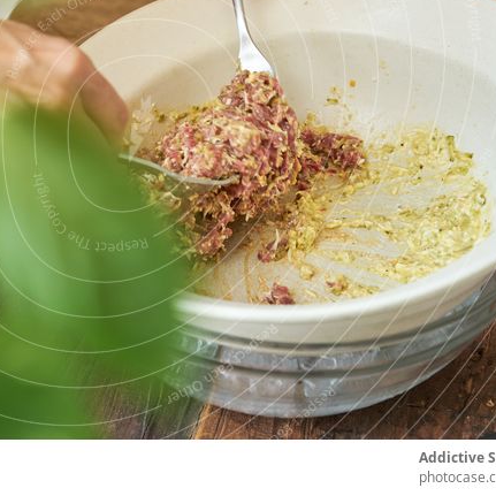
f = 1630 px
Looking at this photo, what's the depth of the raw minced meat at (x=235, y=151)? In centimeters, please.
about 84.3 cm
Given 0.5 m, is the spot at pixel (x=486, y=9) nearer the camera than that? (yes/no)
no
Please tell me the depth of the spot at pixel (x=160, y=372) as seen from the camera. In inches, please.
about 32.8 in
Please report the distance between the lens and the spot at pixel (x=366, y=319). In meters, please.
about 0.753 m
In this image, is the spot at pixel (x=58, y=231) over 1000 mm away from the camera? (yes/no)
no
